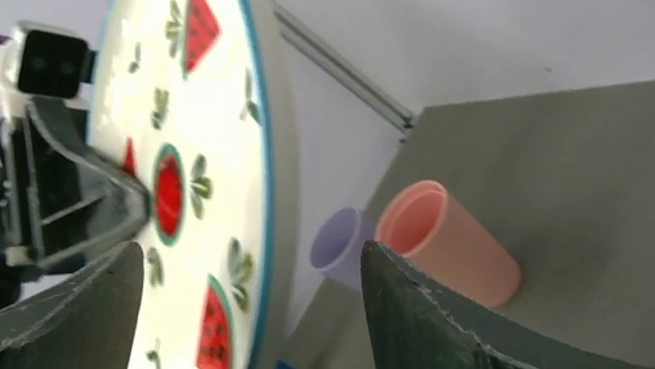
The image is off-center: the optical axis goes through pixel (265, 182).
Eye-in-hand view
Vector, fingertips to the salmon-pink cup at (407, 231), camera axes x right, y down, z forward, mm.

(149, 30, 379)

